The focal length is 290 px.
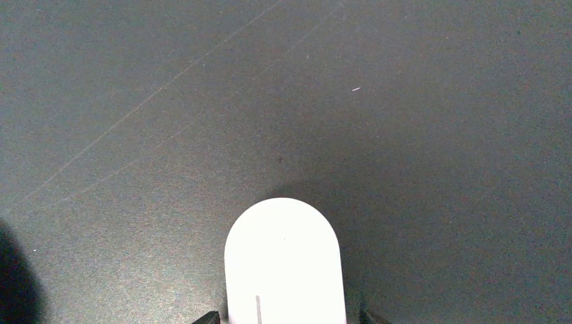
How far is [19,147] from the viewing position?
0.127m

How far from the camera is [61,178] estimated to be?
124mm

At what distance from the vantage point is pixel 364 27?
0.388 feet

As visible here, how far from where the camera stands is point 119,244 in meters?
0.120

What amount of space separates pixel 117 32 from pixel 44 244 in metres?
0.096

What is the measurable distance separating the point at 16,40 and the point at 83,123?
0.169 ft

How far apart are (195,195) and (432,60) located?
0.109 metres

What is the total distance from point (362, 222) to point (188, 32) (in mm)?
107

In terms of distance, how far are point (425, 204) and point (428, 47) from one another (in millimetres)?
62

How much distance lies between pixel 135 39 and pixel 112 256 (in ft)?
0.305

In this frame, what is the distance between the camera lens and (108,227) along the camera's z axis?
12.1cm

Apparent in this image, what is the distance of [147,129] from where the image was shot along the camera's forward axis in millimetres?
123

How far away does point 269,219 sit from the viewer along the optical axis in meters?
0.099

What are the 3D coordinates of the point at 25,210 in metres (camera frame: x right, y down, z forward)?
(-0.111, 0.021, 0.124)

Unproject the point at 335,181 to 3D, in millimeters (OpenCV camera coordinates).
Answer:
(21, 7, 114)

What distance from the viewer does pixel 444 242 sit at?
0.109 meters

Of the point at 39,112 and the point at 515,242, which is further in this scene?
the point at 39,112

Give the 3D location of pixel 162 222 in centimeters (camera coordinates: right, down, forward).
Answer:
(-4.9, 2.4, 11.9)

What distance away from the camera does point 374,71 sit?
0.382 ft
